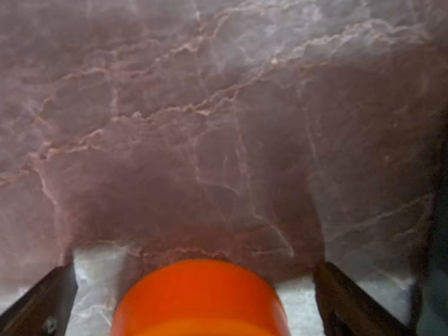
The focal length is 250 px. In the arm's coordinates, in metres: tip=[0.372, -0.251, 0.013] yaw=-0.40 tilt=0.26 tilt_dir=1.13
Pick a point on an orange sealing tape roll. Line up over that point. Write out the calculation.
Orange sealing tape roll: pixel (201, 310)
Spot straight below the gripper: (193, 276)
Error right in the picture ≈ 0.003 m
Error up in the picture ≈ 0.004 m
Picture right, in the arm's axes = (cos(yaw), sin(yaw)) = (cos(-0.40), sin(-0.40)) = (0.921, -0.389)
Picture up, in the arm's axes = (-sin(yaw), cos(yaw)) = (0.389, 0.921)
Move = error right × picture right + error up × picture up = 0.003 × (0.921, -0.389) + 0.004 × (0.389, 0.921) = (0.004, 0.003) m
Goal = tip + move = (0.372, -0.251) + (0.004, 0.003) = (0.376, -0.248) m
Length of the move = √(0.004² + 0.003²) = 0.005 m
Lined up before moving (within 0.02 m)? 0.005 < 0.02, so yes
